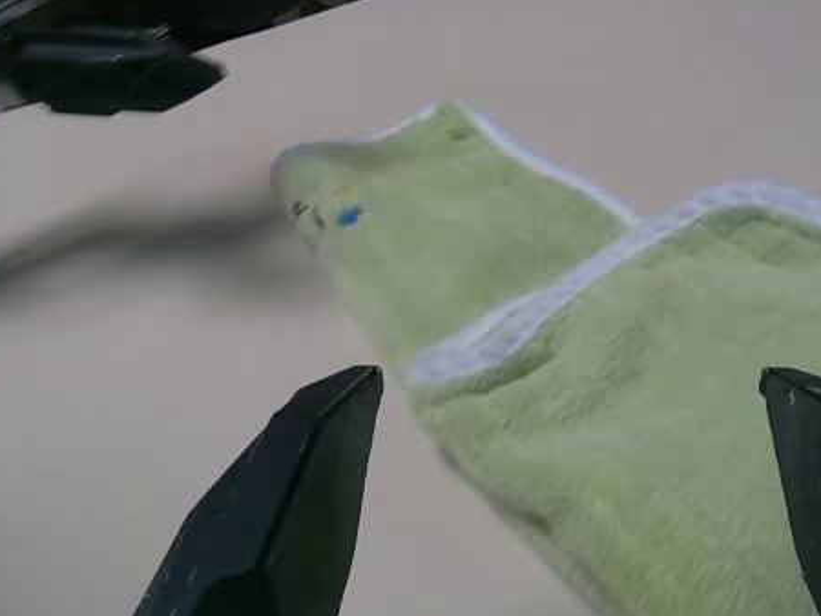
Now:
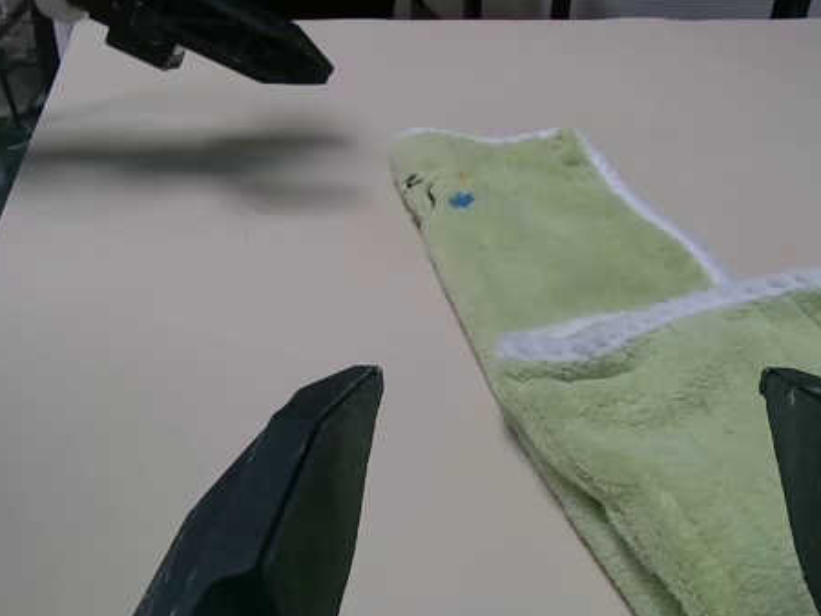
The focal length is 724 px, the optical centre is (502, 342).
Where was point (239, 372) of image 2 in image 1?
[151, 484]
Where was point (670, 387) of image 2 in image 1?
[592, 366]
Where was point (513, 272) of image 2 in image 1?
[416, 280]
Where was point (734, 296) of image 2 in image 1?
[645, 239]
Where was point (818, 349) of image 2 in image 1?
[741, 273]
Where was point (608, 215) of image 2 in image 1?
[507, 183]
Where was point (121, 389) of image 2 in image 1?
[32, 541]
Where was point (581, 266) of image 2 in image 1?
[486, 251]
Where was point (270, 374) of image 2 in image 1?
[183, 476]
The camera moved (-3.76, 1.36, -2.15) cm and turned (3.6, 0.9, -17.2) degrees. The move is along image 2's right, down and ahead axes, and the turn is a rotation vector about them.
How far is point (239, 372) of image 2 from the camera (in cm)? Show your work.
Match in image 1: (151, 484)
Lens distortion: small
Corrected for the turn = (151, 484) rotated by (-3.6, -0.9, 17.2) degrees = (100, 418)
Parallax in x = 100 - 239 = -139 px
Pixels from centre = 100 - 502 = -402 px
Depth = (focal length · move right - pixels from centre · move ahead) / parallax = (724 · (-3.76) - (-402) · (-2.15)) / (-139) = (-2722.24 - 864.3) / (-139) = -3586.54 / (-139) = 25.8 cm
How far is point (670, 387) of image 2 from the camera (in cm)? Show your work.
Match in image 1: (592, 366)
Lens distortion: small
Corrected for the turn = (592, 366) rotated by (-3.6, -0.9, 17.2) degrees = (563, 435)
Parallax in x = 563 - 670 = -107 px
Pixels from centre = 563 - 502 = 61 px
Depth = (focal length · move right - pixels from centre · move ahead) / parallax = (724 · (-3.76) - 61 · (-2.15)) / (-107) = (-2722.24 - (-131.15)) / (-107) = -2591.09 / (-107) = 24.2 cm
